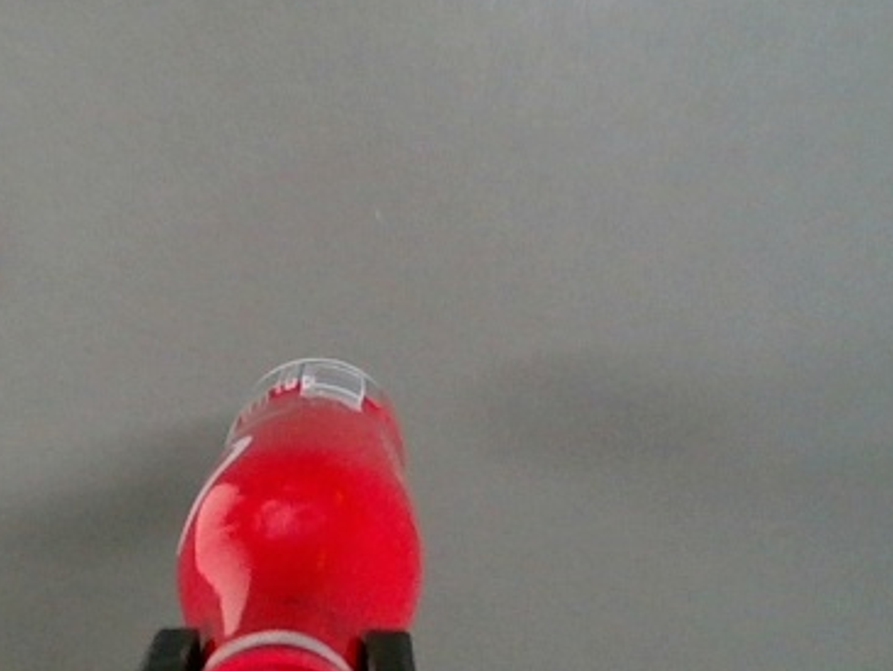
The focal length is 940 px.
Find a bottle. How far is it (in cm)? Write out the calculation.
Position in the image: (298, 559)
Edge pixels: (185, 619), (407, 624)
Span in the image = √((407 − 185)² + (624 − 619)²) = 222 px
Physical span ≈ 4.0 cm
Depth = focal length × physical span / span in the image = 940 × 4.0 / 222 = 16.9 cm
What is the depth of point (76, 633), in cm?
48.8
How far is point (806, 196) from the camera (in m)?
0.448
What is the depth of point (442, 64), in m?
0.438
